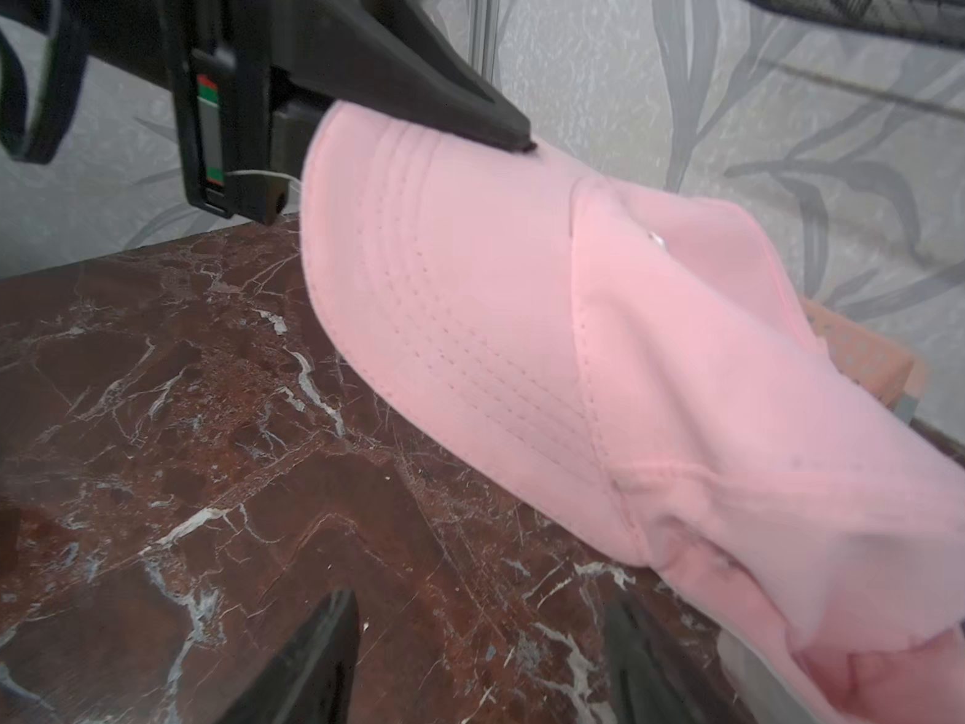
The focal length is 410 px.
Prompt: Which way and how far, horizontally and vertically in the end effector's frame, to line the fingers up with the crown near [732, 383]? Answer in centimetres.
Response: right 5.9; up 4.2

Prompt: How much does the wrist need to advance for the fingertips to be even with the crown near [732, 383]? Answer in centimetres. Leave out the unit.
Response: 2.4

